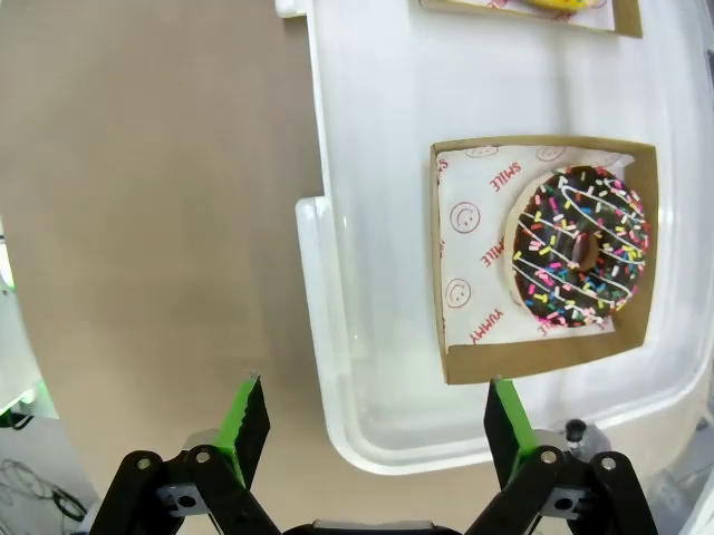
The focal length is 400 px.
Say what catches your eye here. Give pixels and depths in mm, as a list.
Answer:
- white tray (369, 167): 217 mm
- sprinkled chocolate donut (578, 249): 202 mm

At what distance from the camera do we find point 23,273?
9.05 inches

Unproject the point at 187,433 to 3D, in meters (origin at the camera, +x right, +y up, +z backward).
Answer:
(-0.125, -0.115, -0.265)

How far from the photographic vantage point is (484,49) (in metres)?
0.200

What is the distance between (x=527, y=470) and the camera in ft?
0.280

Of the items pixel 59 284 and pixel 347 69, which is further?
pixel 59 284

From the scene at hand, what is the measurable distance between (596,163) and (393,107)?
129 millimetres

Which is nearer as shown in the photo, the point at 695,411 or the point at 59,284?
the point at 59,284

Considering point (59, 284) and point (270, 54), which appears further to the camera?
point (59, 284)

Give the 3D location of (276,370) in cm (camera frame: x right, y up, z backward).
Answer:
(-5.3, -6.1, -25.3)

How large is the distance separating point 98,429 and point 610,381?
40.5 cm

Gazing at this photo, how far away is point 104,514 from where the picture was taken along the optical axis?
0.224ft

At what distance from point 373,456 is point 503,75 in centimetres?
24.8

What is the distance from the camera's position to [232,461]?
0.098 meters

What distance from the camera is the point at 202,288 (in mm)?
237

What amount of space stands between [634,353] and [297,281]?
0.254 meters

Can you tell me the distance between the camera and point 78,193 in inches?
8.59

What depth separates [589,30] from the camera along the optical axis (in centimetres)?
19.2
